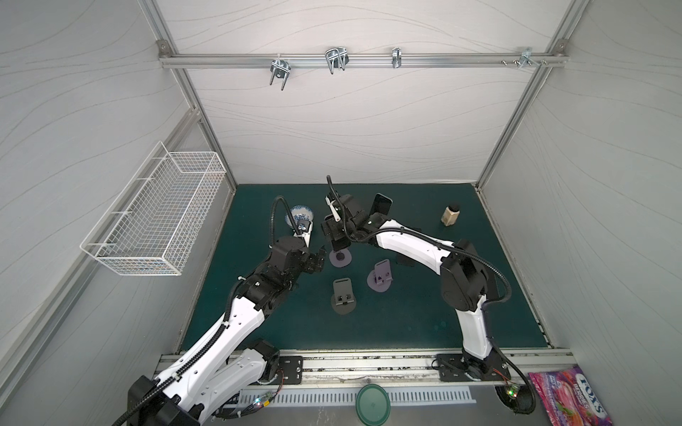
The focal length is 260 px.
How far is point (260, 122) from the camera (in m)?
1.017
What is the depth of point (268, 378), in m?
0.662
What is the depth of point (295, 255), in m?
0.573
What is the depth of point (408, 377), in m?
0.743
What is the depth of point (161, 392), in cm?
39.0
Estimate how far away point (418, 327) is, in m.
0.830
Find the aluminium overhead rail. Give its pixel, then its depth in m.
(353, 60), 0.802 m
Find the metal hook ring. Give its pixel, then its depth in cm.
(396, 61), 79.7 cm
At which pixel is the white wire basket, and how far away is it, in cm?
(152, 227), 69.4 cm
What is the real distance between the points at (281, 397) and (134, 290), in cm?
48.8
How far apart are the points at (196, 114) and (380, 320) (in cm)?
97.4
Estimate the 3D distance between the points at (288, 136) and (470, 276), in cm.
83.6
